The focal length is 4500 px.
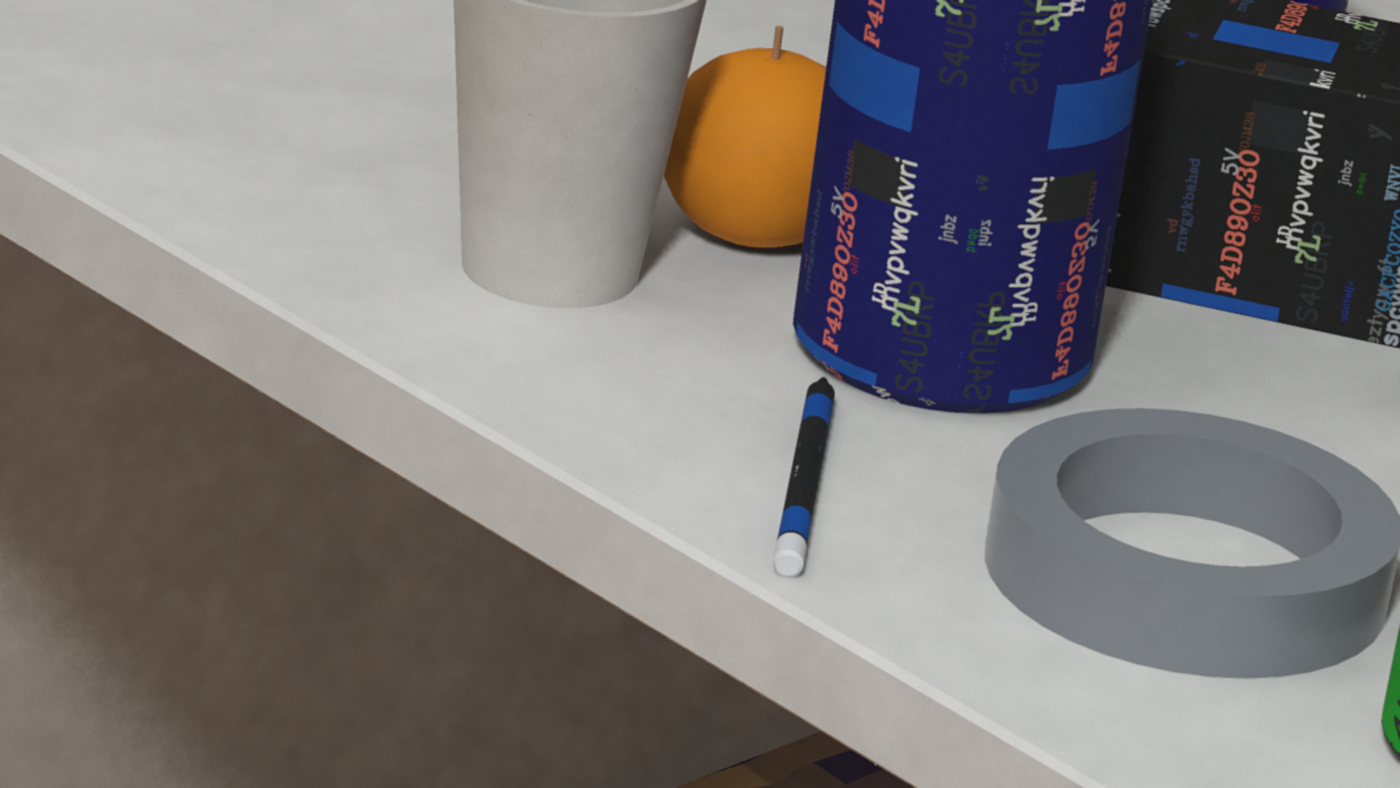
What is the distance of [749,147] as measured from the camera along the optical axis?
1.331m

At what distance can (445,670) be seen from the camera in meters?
2.136

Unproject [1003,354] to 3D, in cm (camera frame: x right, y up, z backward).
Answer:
(8.5, 1.1, -126.3)

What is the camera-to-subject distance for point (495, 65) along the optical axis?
4.188 feet

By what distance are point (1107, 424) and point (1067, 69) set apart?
0.098 metres

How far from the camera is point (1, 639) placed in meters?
1.924

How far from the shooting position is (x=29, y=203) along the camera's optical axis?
4.485 feet

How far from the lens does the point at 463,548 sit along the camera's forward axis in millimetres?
2112

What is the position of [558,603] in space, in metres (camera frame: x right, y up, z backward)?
(-0.068, -0.101, -2.176)

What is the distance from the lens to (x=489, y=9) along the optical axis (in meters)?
1.269

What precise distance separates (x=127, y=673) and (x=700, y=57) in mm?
592

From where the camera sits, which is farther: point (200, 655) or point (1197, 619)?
point (200, 655)

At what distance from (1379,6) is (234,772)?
70.4 cm

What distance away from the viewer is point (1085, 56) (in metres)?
1.230

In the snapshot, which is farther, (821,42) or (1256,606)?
(821,42)

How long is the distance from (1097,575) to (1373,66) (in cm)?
26.5

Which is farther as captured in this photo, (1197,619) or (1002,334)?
(1002,334)
